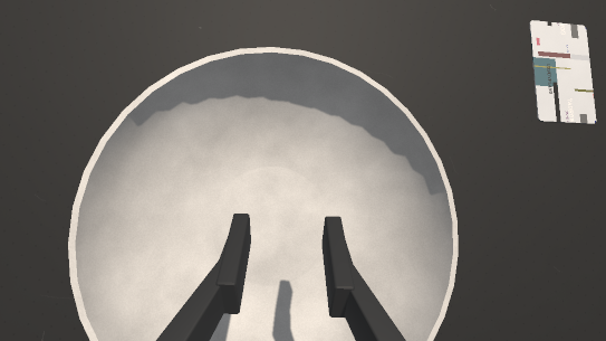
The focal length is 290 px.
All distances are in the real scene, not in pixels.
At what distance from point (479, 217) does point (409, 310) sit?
0.333ft

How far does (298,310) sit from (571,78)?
0.946 ft

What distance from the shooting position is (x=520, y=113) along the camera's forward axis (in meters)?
0.243

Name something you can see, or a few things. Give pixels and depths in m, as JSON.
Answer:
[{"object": "card", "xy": [561, 73], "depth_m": 0.254}, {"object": "bowl", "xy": [276, 170], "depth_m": 0.197}]

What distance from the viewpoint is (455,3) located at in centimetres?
24.4

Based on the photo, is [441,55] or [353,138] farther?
[441,55]

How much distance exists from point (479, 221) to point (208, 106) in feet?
0.691

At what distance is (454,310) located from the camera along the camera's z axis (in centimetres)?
21.4

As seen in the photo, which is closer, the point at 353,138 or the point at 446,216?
the point at 446,216

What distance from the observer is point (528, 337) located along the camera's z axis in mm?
222

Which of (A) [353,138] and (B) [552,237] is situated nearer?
(A) [353,138]

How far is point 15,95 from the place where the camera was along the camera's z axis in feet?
0.573

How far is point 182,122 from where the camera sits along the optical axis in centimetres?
16.7

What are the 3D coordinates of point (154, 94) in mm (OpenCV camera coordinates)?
(-76, -39, 142)

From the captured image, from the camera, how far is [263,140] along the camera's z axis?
0.194 metres

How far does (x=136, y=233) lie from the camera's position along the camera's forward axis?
0.159m

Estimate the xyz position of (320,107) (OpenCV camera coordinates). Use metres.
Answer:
(0.011, -0.040, 0.186)

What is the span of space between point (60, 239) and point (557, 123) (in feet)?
1.225
